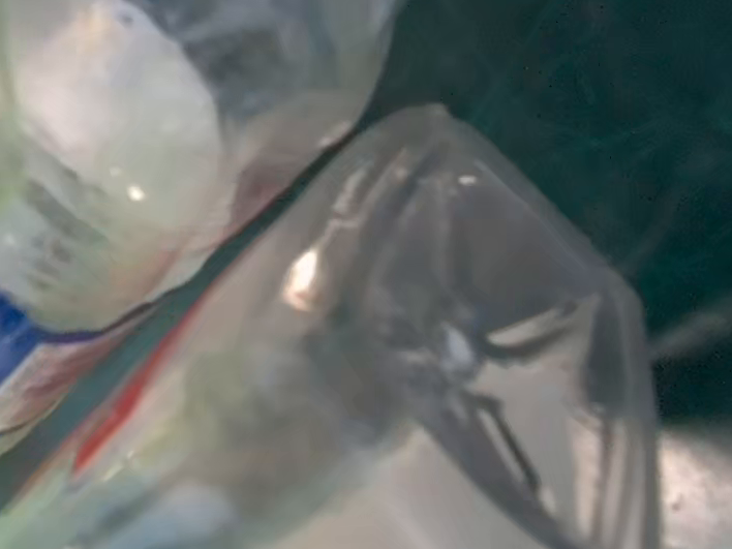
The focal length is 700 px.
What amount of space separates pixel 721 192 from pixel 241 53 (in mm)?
66

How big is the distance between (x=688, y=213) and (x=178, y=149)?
0.07 m

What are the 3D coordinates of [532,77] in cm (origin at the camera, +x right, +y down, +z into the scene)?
(2.1, -2.5, 9.9)

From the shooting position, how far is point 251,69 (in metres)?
0.06

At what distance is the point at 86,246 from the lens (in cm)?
6.3

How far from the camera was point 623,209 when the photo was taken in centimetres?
10.3

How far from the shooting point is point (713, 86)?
0.09 m

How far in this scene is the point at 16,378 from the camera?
0.267 feet

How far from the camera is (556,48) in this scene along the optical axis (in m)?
0.10

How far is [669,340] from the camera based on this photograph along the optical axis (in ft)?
0.36

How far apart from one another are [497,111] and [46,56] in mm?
65

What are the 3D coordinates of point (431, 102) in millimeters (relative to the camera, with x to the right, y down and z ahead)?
(9, -24, 104)

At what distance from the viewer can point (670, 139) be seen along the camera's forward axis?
97 millimetres

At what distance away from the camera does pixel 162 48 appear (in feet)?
0.18

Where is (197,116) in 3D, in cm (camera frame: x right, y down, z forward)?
(-1.5, -1.3, 5.9)

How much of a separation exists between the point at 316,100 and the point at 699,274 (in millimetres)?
60

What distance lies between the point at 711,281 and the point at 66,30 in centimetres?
8.7
